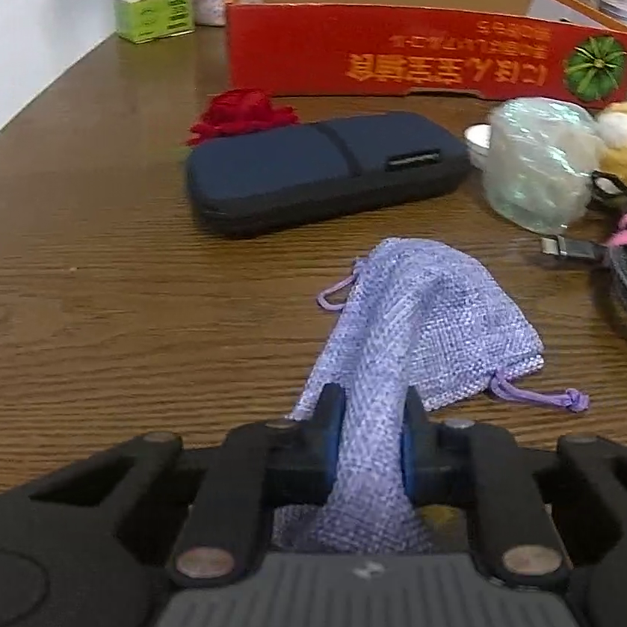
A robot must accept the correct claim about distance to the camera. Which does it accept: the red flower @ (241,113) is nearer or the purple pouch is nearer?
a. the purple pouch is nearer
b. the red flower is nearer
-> a
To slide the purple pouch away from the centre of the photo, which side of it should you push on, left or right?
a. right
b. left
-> b
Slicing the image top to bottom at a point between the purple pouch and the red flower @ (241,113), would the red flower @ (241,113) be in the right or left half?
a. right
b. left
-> b
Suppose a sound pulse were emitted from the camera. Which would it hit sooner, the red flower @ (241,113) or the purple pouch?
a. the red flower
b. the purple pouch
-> b
